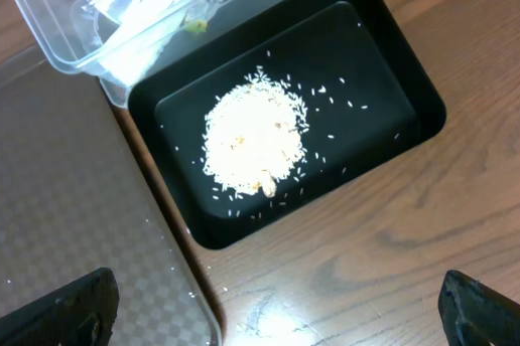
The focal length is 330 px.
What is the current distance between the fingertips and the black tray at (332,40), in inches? 13 inches
